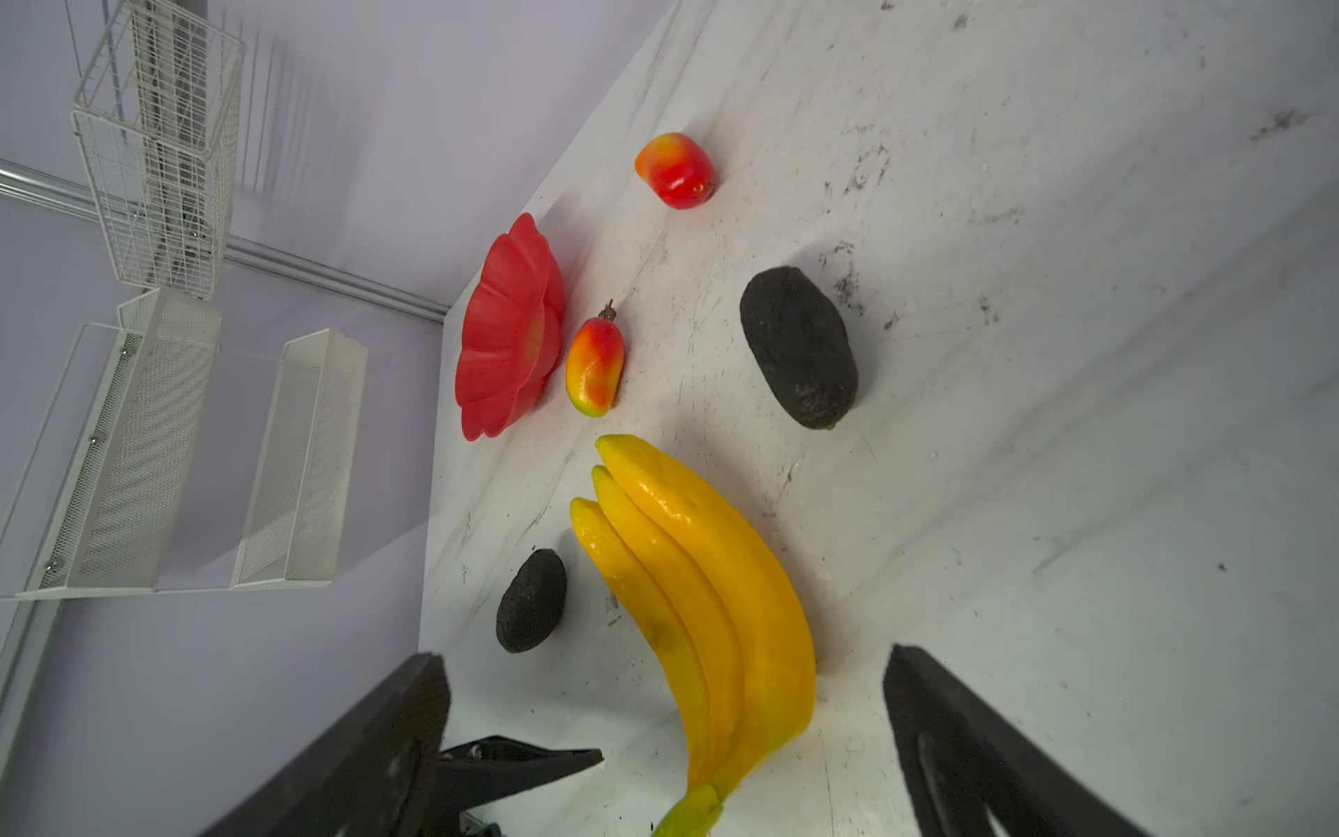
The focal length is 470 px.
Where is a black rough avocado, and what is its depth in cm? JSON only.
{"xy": [537, 594], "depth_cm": 40.8}
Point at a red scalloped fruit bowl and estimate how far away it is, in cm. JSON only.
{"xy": [513, 315], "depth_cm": 62.9}
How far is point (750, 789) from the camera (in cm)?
26.5
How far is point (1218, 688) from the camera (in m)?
0.150
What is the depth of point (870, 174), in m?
0.276
